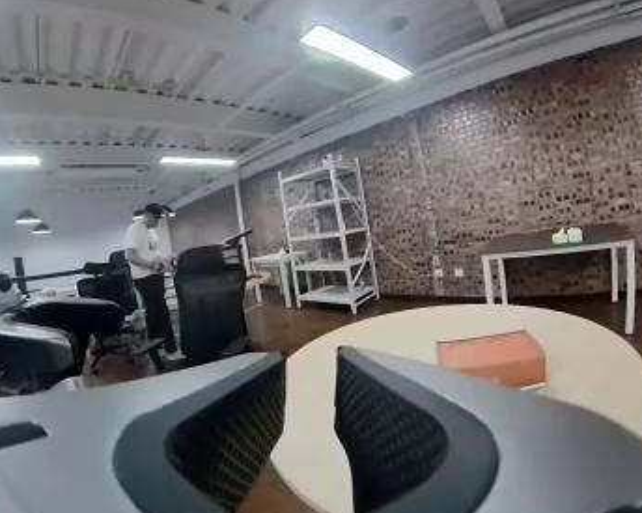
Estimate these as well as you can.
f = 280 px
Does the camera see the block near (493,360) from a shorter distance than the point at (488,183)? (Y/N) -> Y.
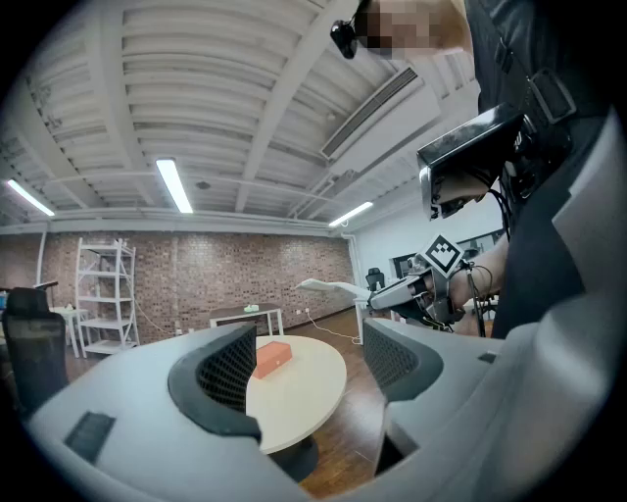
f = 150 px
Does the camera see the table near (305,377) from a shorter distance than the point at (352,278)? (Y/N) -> Y.
